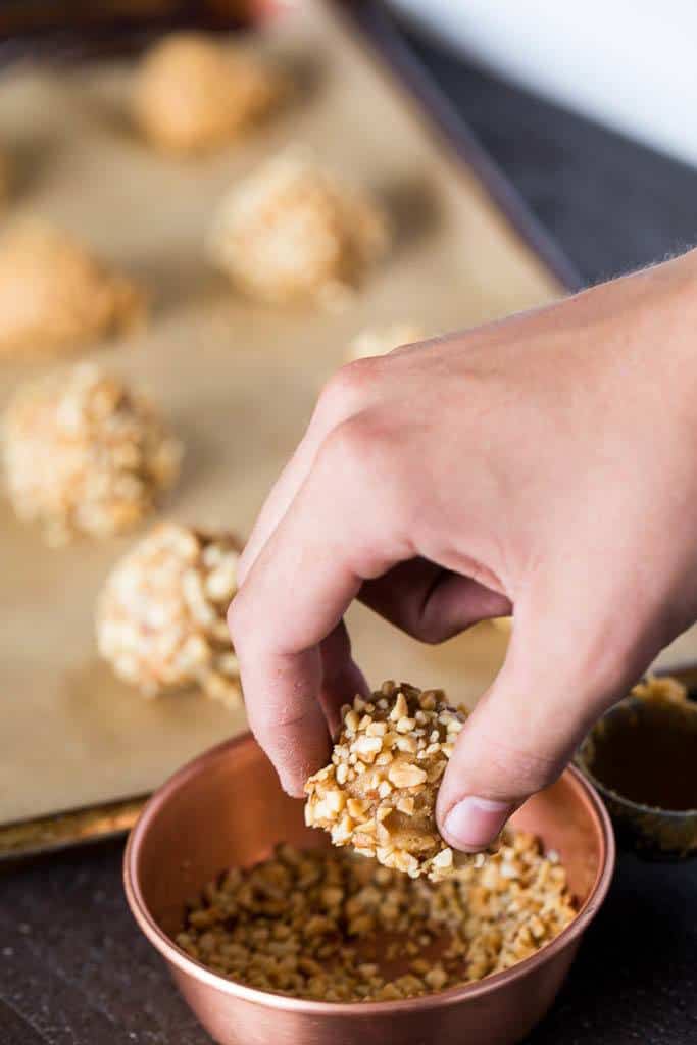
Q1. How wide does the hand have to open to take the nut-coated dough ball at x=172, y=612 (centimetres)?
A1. 3.9 cm.

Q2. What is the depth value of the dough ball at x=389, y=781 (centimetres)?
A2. 39.9 cm.

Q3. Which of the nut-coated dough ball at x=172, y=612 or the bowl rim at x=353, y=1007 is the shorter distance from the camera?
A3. The bowl rim.

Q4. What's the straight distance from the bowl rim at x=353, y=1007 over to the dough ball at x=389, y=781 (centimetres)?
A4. 4.1 cm.

